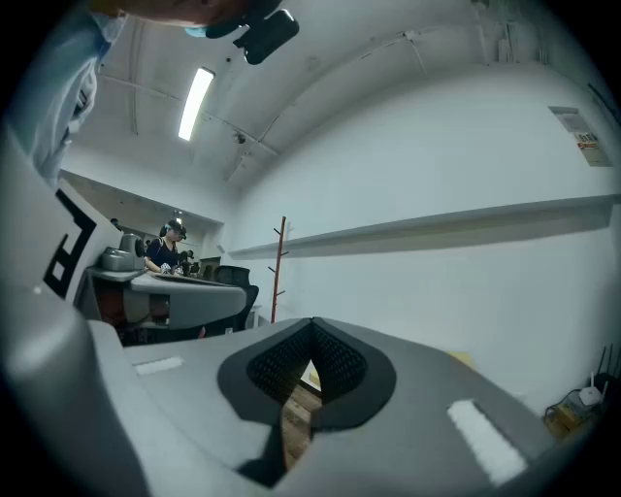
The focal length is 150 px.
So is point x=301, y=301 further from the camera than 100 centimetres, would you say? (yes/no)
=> yes
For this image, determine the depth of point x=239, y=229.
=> The camera is 264 centimetres from point x=239, y=229.
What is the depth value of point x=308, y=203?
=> It's 136 centimetres away.
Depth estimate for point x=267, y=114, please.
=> 162 centimetres.
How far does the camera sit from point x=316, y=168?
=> Its depth is about 141 centimetres.
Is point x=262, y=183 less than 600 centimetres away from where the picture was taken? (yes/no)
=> yes
